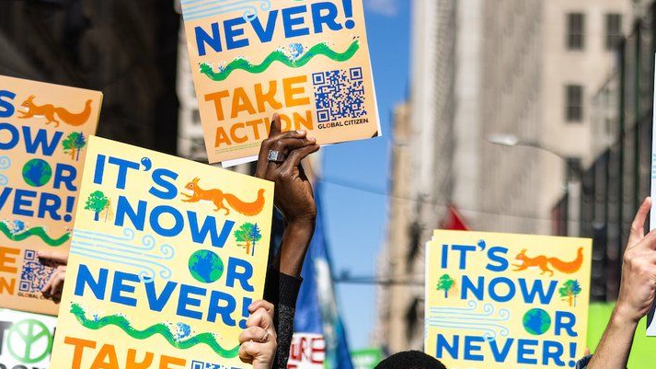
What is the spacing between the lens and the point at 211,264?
393 cm

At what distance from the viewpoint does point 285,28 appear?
5122 mm

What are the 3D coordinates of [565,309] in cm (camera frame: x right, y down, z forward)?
(95, 51, 628)

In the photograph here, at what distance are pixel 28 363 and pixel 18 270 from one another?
159 cm

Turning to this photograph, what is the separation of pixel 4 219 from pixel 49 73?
30432 millimetres

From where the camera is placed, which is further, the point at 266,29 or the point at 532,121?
the point at 532,121

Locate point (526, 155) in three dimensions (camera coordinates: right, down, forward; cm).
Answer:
(828, -117, 6550)

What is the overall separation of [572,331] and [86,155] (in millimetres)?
2877

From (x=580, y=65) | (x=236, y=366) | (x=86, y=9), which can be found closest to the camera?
(x=236, y=366)

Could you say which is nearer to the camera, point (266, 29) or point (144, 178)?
point (144, 178)

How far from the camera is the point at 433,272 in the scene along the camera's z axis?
633cm

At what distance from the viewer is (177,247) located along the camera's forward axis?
3.96 m

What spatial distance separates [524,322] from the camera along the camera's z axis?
6249 mm

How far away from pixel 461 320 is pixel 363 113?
1.55 m

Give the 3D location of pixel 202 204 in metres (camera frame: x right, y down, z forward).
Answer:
(-0.32, 0.05, 3.96)

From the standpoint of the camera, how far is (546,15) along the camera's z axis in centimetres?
6495

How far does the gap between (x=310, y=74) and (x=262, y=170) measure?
2.78 feet

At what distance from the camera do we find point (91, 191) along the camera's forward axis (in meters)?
4.00

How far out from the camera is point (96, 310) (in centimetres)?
395

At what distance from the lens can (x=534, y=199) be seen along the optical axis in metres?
63.4

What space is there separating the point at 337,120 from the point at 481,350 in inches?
63.5

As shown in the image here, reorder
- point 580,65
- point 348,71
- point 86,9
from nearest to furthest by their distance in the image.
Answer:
point 348,71 → point 86,9 → point 580,65
